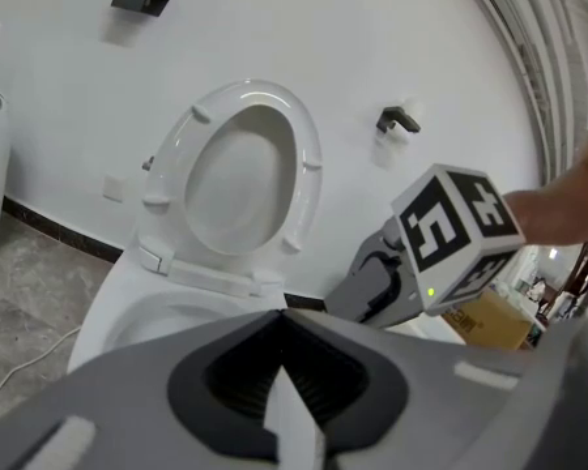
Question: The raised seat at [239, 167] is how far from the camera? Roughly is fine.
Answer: Somewhere near 40 cm.

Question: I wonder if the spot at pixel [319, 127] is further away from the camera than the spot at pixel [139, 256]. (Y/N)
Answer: Y.

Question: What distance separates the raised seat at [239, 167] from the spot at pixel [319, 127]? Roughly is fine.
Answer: 45 cm

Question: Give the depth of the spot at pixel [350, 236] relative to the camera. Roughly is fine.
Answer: Approximately 98 cm.

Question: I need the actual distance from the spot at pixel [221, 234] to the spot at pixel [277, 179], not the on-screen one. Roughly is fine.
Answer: approx 18 cm

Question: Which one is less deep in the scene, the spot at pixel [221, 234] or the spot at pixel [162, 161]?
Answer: The spot at pixel [162, 161] sits closer.

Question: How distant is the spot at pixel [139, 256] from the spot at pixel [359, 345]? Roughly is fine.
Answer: Estimated: 44 cm.

